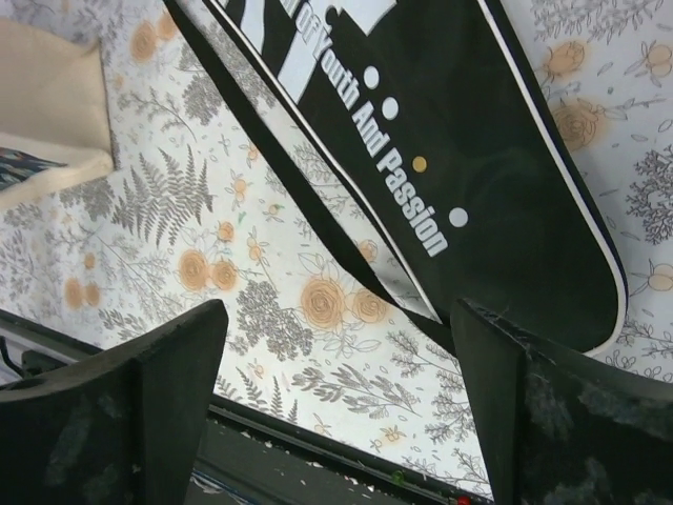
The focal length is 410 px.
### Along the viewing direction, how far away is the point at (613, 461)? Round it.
The point at (613, 461) sits about 6 cm away.

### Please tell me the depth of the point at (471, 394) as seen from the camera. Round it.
Its depth is about 13 cm.

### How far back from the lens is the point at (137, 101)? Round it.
About 42 cm.

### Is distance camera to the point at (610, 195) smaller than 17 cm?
no

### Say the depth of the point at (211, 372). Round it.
I'd estimate 13 cm.

